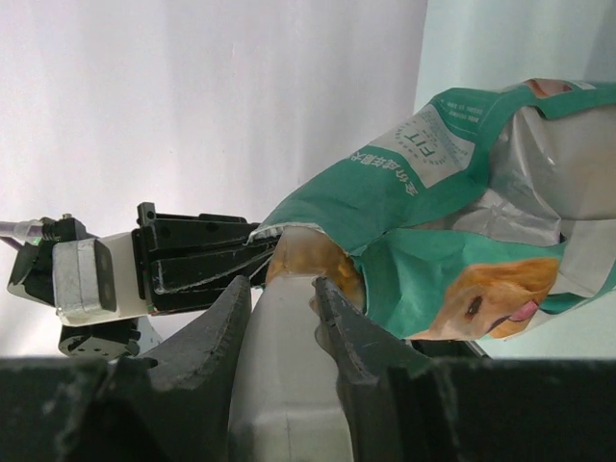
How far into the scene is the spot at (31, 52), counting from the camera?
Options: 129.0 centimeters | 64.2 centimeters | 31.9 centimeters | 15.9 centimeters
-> 64.2 centimeters
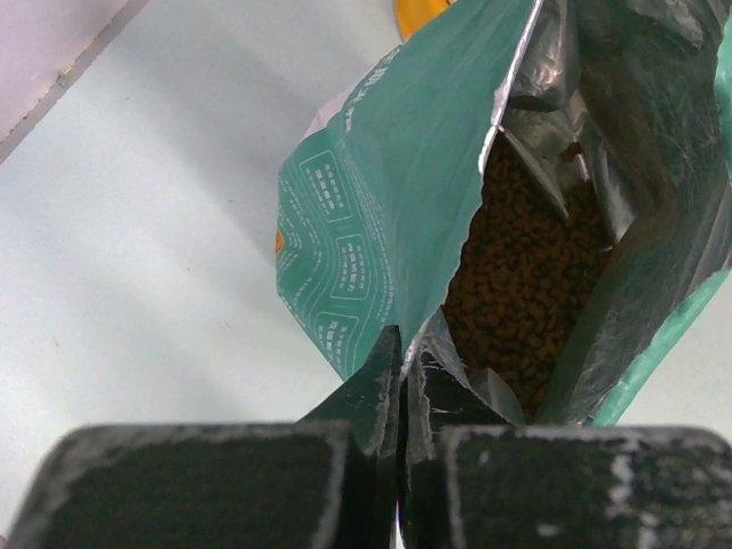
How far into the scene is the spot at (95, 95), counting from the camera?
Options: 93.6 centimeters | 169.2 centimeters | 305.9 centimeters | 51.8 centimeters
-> 51.8 centimeters
